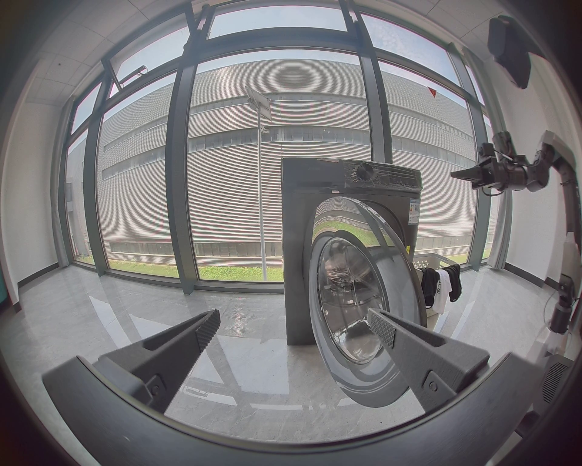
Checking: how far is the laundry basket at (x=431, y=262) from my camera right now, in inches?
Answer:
~34.9 inches
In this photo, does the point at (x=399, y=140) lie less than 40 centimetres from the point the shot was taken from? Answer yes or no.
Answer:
No
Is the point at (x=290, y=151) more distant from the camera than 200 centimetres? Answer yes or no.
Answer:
No
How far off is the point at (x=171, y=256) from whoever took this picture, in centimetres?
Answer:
~117.0 centimetres
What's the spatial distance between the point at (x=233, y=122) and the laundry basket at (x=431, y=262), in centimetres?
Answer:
~176.9 centimetres
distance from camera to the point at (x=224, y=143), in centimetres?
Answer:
~102.1 centimetres
